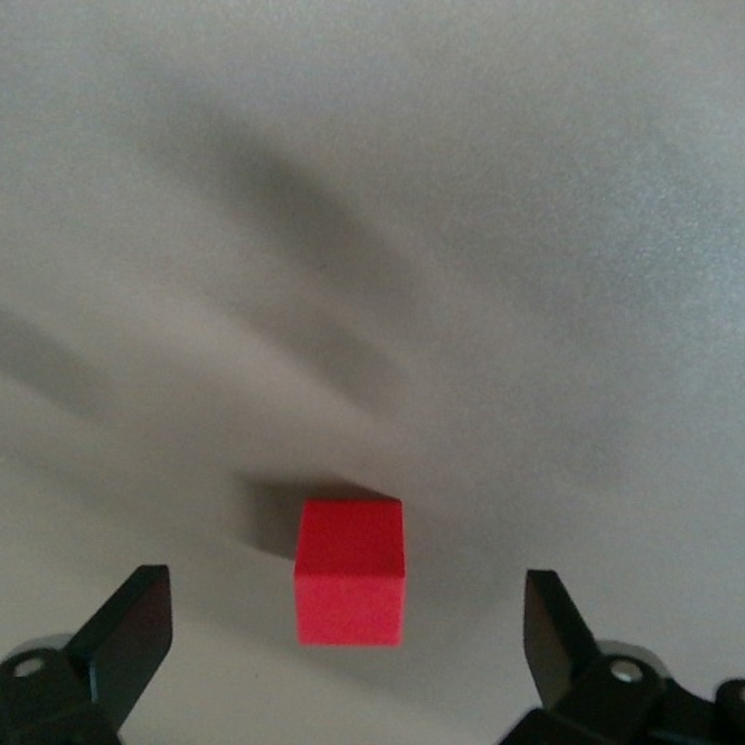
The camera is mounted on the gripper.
Can you tell me the distance from the gripper's fingers to the red cube at pixel <353, 547>? Roughly is fine. -> 26 mm.
